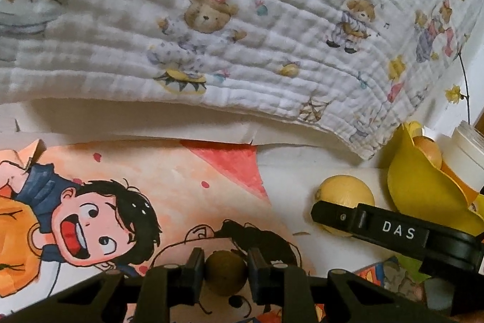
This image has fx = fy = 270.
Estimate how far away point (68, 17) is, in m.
0.080
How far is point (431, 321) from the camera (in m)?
0.051
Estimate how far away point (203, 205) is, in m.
0.216
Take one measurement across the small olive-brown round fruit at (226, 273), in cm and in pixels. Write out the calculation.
Real size: about 2.6 cm
Opposite edges: (226, 250), (226, 296)
Size in pixels = 296 - 250 = 46 px
